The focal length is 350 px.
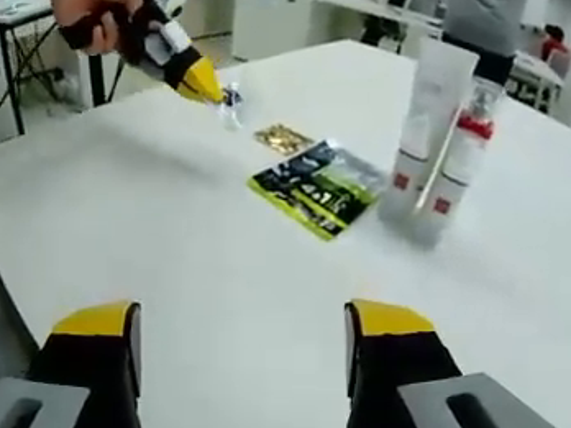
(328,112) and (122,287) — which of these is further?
(328,112)

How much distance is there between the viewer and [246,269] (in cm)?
29.3

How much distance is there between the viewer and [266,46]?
9.137 feet

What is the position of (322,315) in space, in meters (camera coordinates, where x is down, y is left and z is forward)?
(0.082, -0.030, 0.269)

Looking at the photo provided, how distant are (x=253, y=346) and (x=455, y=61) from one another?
11.76 inches

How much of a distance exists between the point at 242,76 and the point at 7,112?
136.1 centimetres

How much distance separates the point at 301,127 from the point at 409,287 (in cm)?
30.2

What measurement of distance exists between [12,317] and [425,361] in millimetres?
289

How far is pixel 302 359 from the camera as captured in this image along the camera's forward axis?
0.24m

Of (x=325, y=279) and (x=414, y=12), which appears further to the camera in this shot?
(x=414, y=12)

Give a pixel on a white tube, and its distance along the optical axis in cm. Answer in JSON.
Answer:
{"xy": [430, 138], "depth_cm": 30.5}

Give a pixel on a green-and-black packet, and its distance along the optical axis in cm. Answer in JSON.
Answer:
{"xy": [320, 187], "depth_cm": 39.4}

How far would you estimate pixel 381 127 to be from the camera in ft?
1.81

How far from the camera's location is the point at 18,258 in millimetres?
244

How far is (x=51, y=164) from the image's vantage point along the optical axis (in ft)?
1.15

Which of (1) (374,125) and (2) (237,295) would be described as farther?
(1) (374,125)

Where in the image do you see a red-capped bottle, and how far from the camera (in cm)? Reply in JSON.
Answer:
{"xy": [461, 161], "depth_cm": 28.3}

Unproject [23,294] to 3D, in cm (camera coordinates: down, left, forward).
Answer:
(7.7, 20.8, 22.1)

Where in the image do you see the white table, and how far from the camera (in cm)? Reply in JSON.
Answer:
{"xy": [207, 259], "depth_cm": 29.3}

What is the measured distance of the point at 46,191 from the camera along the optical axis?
0.31 m

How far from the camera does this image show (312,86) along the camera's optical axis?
25.97 inches

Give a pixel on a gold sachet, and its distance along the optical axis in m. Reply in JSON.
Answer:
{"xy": [284, 138], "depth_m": 0.474}
